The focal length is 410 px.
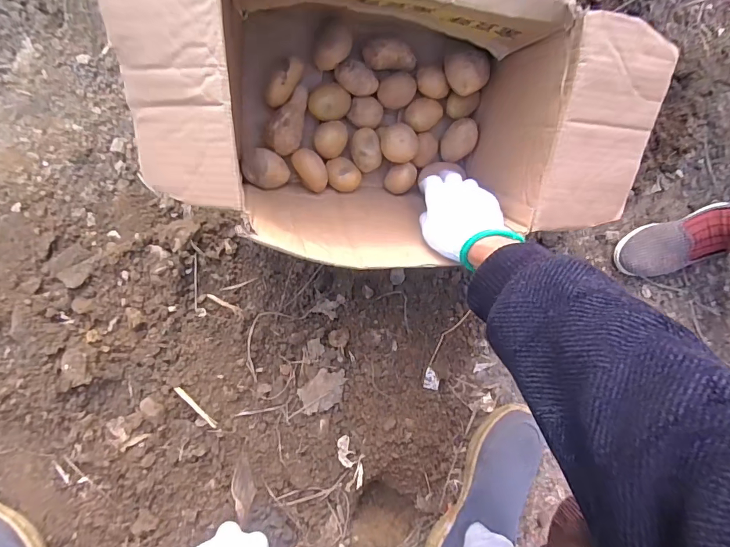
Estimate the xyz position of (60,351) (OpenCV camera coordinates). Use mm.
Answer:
(-404, 103, 545)

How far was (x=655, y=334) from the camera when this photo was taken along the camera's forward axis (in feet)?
0.900

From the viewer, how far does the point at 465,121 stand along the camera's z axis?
602 mm

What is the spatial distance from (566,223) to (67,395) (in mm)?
662

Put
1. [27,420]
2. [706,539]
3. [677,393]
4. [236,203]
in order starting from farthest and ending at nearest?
[27,420] > [236,203] > [677,393] > [706,539]

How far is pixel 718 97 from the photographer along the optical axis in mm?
753

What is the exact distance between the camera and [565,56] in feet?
1.422

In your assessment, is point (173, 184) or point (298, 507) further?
point (298, 507)

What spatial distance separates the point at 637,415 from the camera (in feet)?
0.807

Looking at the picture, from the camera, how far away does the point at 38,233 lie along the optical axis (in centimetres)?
56.1

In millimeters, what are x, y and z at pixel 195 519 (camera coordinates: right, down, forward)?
(-235, 343, 571)

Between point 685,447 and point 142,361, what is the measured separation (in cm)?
59.0

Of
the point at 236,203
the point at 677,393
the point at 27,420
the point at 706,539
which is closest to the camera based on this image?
the point at 706,539

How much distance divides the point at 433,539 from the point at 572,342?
46.3 centimetres

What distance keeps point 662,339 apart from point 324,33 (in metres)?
0.517

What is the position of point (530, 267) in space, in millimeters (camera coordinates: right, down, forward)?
(139, -5, 346)

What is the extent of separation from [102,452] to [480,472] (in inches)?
20.27

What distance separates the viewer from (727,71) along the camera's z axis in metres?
0.773

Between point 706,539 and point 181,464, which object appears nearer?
point 706,539

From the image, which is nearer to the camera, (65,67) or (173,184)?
(173,184)

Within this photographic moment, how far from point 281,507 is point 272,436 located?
0.312ft

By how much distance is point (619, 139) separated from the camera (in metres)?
0.444

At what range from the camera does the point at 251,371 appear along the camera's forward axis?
1.957 ft
